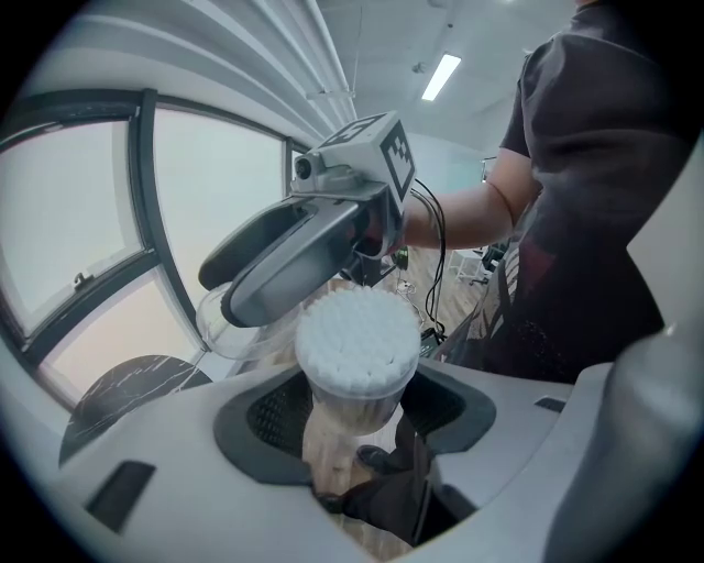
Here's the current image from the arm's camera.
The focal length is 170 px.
Input: does pixel [417, 274] sit closer to the lens than pixel [246, 274] does
Return JSON.
Output: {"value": false}
Input: Give me the depth of pixel [464, 181]. In millimeters, please. No need to be exact. Return JSON.
Output: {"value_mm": 3001}
Input: In this picture, how far from the camera is pixel [338, 125], in millimeters? No need to be exact. Return JSON.
Output: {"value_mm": 1758}
Input: depth of pixel [329, 223]
In millimeters, please. No need to be exact. Return JSON.
Output: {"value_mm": 89}
Input: Camera-to-pixel [213, 187] range, in millimeters? No need to be exact. Return JSON.
Output: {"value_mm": 919}
Input: Based on this photo, what's the distance between pixel [331, 328] and pixel [246, 274], in millimeters? No need to be exact. Return JSON.
Output: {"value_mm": 51}
Input: Give the 3D distance separating pixel [213, 187] and pixel [464, 181]. In millimeters, please. No need to be exact. Return JSON.
Output: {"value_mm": 4346}
Input: Is pixel [331, 328] less than 35 mm away from where the picture was taken? Return JSON.
Output: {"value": false}
